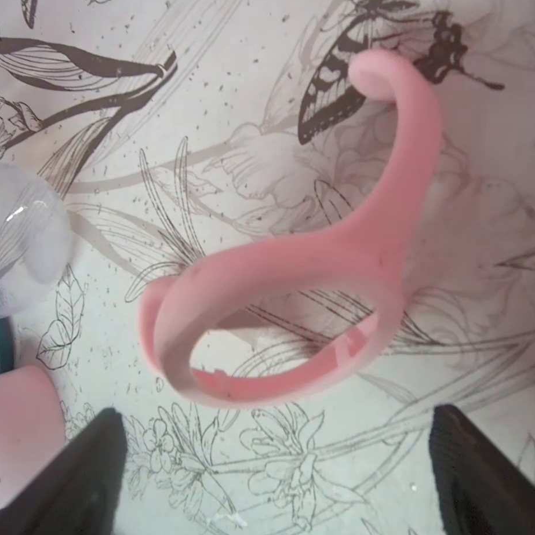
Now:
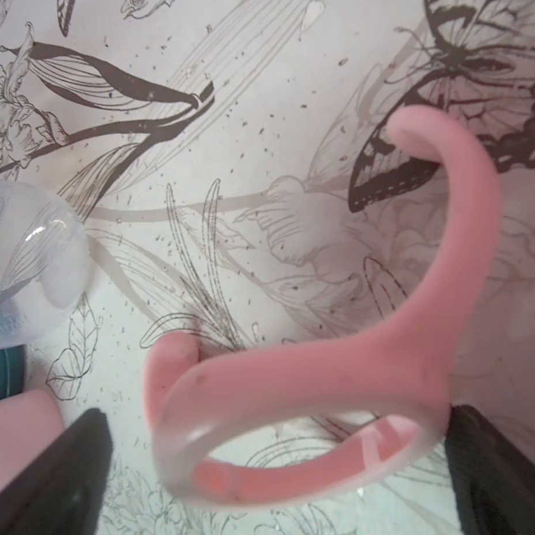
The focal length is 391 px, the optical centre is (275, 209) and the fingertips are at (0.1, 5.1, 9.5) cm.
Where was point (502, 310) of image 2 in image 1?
[424, 200]
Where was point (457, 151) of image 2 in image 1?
[403, 80]
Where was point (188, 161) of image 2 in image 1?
[158, 125]
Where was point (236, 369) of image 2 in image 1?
[222, 259]
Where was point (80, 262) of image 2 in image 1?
[62, 236]
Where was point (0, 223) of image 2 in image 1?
out of view
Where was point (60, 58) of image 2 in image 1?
[28, 49]
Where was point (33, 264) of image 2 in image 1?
[16, 246]
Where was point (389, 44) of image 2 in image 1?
out of view
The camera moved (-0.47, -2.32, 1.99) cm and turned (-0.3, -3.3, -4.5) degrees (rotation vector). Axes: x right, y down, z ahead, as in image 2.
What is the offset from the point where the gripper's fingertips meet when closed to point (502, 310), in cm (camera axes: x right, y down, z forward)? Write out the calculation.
In image 1: (424, 200)
Lens distortion: small
Corrected for the turn = (424, 200) rotated by (0.3, 3.3, 4.5) degrees = (451, 211)
Disparity in y = 211 - 310 = -99 px
Pixels from centre = 211 - 209 = 2 px
Depth = (focal length * move down - pixels from centre * move ahead) / disparity = (391 * (-2.32) - 2 * 1.99) / (-99) = (-907.12 - 3.98) / (-99) = -911.1 / (-99) = 9.2 cm
Right of the camera ~ 5.3 cm
Down from the camera ~ 2.2 cm
Offset = (right, down, depth) - fingertips = (5.3, 2.2, 9.2) - (0.1, 5.1, 9.5) = (5.2, -2.9, -0.3) cm
Is that point where the fingertips would close? no
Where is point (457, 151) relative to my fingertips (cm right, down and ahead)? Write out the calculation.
In image 1: (403, 80)
Lens distortion: small, but non-square pixels can throw off triangulation
Estimated depth ~ 10.2 cm
Right of the camera = (x - centre x) * depth / focal length = (457 - 275) * 10.2 / 391 = 4.7 cm
Down from the camera = (y - centre y) * depth / focal length = (151 - 209) * 10.2 / 391 = -1.5 cm
Offset = (right, down, depth) - fingertips = (4.7, -1.5, 10.2) - (0.1, 5.1, 9.5) = (4.6, -6.6, 0.7) cm
Is that point where the fingertips would close? no
